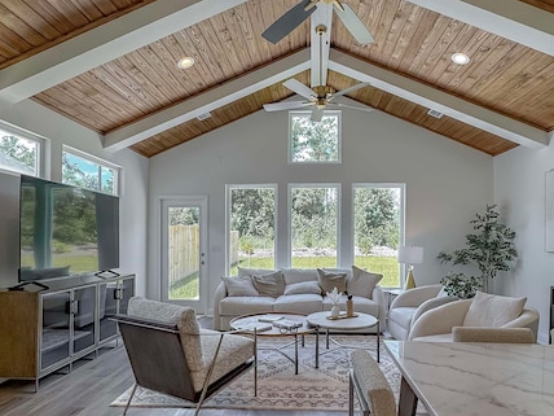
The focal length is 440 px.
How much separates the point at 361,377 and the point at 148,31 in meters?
3.39

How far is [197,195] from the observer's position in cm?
735

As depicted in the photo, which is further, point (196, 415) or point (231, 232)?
point (231, 232)

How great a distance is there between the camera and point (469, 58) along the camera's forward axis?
453 cm

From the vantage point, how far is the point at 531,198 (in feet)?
18.8

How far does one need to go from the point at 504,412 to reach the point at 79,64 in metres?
4.01

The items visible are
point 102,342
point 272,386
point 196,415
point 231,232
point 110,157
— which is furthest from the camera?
point 231,232

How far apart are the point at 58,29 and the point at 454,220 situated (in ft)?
19.2

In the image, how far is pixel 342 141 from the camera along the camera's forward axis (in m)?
7.13

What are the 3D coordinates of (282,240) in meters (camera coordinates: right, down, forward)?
(0.11, 0.53, 7.16)

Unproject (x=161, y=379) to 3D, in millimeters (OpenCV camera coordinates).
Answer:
(-797, 1192, 3089)

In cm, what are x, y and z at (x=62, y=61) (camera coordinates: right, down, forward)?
(-175, -120, 380)

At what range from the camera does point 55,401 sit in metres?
3.59

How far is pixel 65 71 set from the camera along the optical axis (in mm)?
3930

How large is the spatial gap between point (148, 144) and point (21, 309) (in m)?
3.61

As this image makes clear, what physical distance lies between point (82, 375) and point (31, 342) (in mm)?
641

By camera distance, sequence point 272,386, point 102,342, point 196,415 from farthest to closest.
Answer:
1. point 102,342
2. point 272,386
3. point 196,415

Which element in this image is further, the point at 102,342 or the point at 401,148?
the point at 401,148

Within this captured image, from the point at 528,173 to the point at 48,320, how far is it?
5979 millimetres

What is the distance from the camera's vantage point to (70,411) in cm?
338

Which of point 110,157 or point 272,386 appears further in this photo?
point 110,157

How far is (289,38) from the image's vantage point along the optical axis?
533 centimetres

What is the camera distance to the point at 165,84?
5.38m
